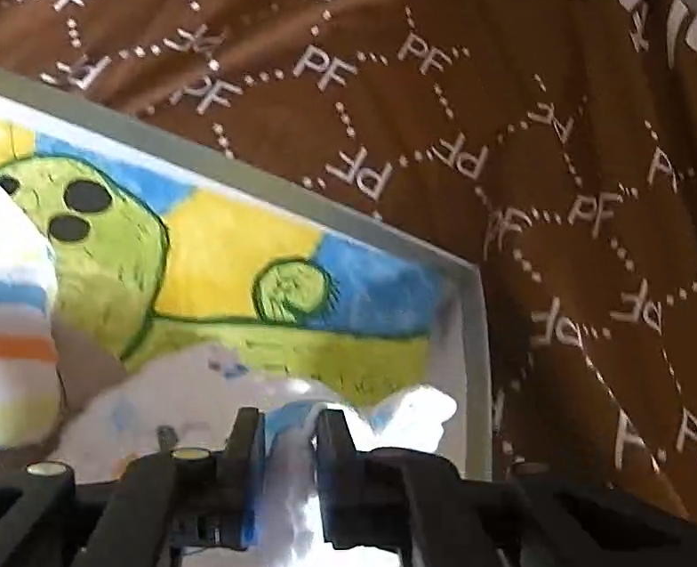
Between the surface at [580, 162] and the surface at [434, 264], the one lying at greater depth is the surface at [580, 162].
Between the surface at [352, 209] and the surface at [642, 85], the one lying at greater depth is the surface at [642, 85].
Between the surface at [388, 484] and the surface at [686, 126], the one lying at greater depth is the surface at [686, 126].
